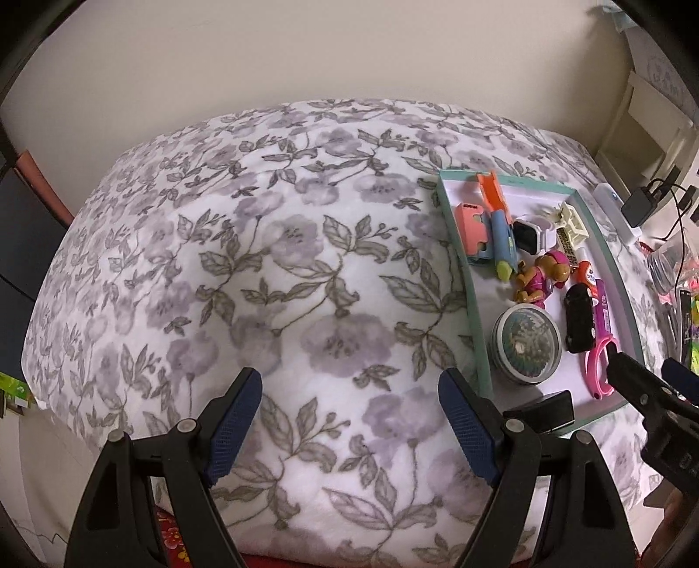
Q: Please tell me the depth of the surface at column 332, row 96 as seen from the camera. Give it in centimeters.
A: 43.6 centimeters
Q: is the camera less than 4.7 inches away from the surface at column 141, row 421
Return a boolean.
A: False
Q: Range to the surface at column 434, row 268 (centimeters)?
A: 25.4 centimeters
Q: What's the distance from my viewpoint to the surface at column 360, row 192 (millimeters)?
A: 305 millimeters
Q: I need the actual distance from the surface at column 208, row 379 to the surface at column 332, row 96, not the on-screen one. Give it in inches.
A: 21.6 inches
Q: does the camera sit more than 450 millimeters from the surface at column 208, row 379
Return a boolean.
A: False
